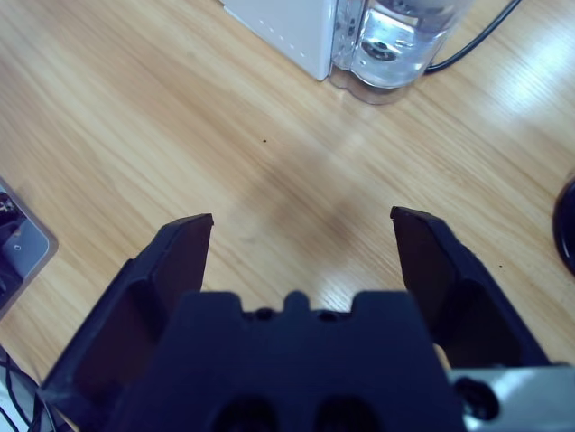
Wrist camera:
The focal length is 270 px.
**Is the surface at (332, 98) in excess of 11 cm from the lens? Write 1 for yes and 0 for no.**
1

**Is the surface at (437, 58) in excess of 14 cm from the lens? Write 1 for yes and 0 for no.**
1

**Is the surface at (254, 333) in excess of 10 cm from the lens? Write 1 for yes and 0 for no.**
0

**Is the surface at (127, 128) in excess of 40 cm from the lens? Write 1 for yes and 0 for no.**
0

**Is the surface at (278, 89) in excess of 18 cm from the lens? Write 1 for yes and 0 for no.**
1

